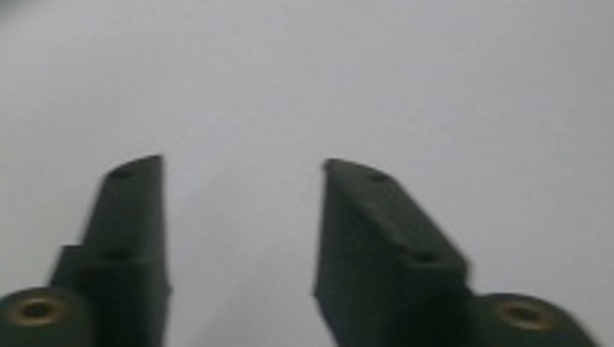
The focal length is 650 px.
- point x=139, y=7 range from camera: 192mm
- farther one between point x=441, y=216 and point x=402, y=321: point x=441, y=216
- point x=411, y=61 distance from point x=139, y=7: 82mm
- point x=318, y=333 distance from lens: 146mm
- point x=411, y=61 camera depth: 200mm
